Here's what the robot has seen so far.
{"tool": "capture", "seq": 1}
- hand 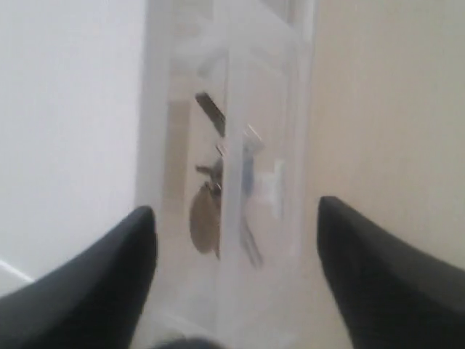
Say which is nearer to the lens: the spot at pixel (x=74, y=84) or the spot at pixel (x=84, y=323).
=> The spot at pixel (x=84, y=323) is nearer.
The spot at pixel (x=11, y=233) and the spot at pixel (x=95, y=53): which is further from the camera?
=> The spot at pixel (x=11, y=233) is the farther one.
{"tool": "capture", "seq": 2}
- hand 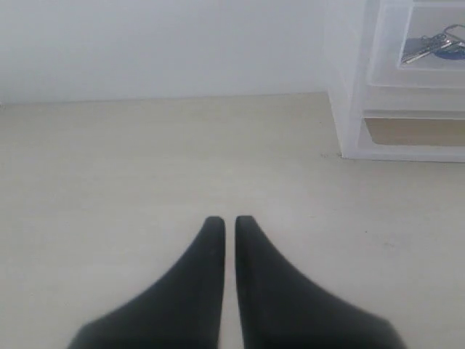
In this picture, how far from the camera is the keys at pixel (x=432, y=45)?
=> Around 0.434 metres.
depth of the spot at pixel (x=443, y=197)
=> The camera is 0.410 metres from the spot at pixel (x=443, y=197).
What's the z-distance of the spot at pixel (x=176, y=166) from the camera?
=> Roughly 0.488 metres from the viewpoint.
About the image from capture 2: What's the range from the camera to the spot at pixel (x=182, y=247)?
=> Estimated at 0.366 metres.
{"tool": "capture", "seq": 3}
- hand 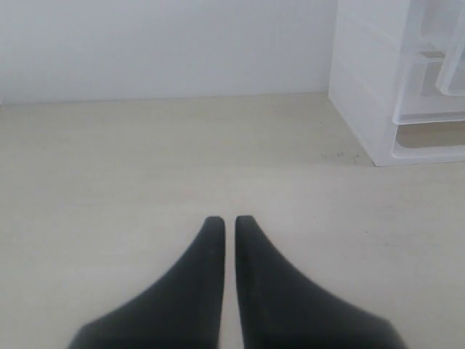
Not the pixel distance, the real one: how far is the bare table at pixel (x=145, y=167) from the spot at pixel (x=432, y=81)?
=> The distance is about 0.364 metres.
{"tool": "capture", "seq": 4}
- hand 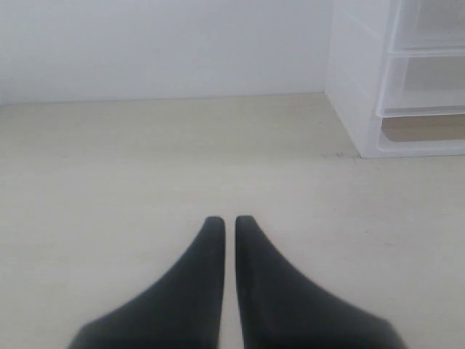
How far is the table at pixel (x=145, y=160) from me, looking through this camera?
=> 0.501 metres from the camera.
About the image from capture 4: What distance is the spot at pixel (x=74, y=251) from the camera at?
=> It's about 0.366 metres away.
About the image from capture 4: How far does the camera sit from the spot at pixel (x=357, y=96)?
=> Somewhere near 0.500 metres.
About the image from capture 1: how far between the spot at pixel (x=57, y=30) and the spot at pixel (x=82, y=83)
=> I'd say 0.050 metres.
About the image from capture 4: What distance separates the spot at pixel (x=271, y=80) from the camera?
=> It's 0.656 metres away.
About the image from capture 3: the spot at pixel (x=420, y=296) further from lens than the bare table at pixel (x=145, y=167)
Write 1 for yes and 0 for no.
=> 0
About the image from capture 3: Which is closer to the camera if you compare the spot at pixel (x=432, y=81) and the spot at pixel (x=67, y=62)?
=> The spot at pixel (x=432, y=81) is closer.
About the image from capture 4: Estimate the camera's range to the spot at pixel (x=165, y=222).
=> Somewhere near 0.394 metres.
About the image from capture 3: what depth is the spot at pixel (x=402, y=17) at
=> It's roughly 0.373 metres from the lens.
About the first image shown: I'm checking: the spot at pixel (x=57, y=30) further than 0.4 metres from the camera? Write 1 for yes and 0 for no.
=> 0
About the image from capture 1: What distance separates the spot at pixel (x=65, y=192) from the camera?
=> Approximately 0.218 metres.
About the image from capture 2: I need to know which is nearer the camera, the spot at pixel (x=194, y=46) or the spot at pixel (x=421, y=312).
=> The spot at pixel (x=421, y=312) is closest.
